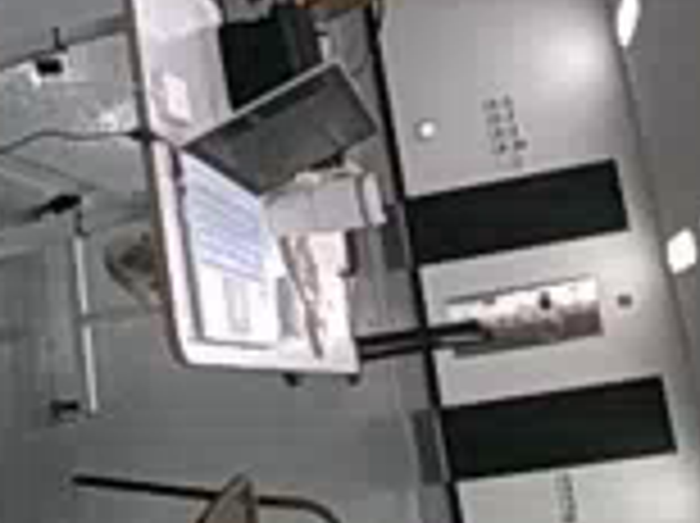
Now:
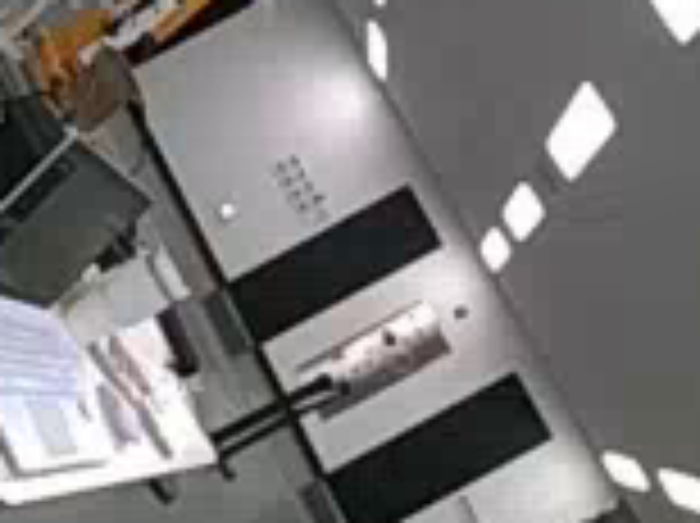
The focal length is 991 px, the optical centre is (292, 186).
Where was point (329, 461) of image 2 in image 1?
[448, 397]
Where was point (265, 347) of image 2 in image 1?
[422, 271]
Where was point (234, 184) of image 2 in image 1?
[442, 106]
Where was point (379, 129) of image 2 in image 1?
[602, 94]
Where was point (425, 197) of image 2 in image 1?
[626, 176]
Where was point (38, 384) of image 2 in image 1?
[236, 264]
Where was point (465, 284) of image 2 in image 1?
[639, 274]
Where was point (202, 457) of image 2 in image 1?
[346, 365]
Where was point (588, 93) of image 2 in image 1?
out of view
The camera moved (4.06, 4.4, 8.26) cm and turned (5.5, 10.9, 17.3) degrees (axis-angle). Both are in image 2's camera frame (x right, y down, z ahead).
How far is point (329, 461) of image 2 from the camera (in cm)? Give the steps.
In image 1: (448, 397)
Lens distortion: small
With the camera's turn undone = (448, 397) rotated by (-5.5, -10.9, -17.3) degrees = (332, 464)
Parallax in x = 332 - 329 = 3 px, too small to triangulate
Depth by eye ≈ 887.7 cm
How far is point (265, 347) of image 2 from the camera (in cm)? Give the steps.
In image 1: (422, 271)
Lens distortion: small
With the camera's turn undone = (422, 271) rotated by (-5.5, -10.9, -17.3) degrees = (270, 351)
Parallax in x = 270 - 265 = 5 px, too small to triangulate
Depth by eye ≈ 878.7 cm
